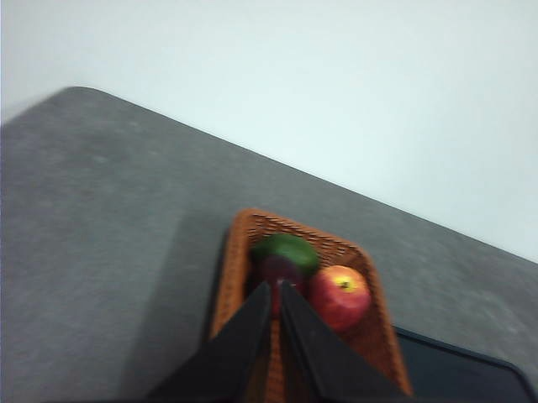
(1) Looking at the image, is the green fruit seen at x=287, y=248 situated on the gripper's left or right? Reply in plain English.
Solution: Going by the photo, right.
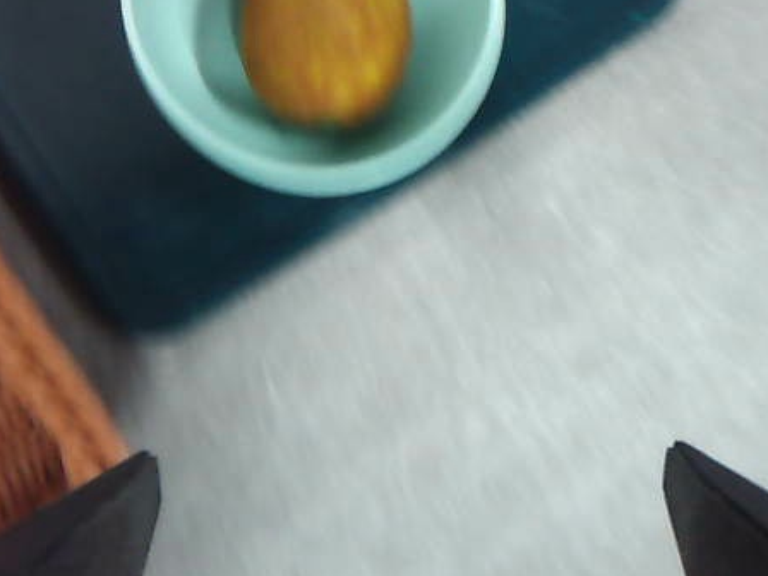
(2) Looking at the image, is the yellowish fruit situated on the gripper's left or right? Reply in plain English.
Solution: Going by the photo, left.
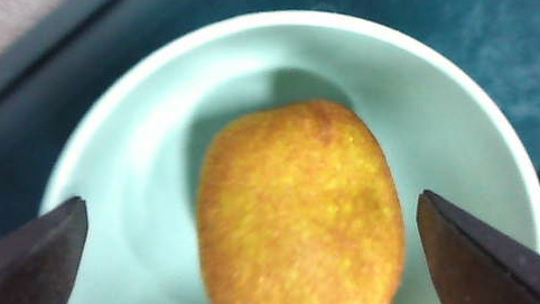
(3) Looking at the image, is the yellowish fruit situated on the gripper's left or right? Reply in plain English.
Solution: Going by the photo, right.
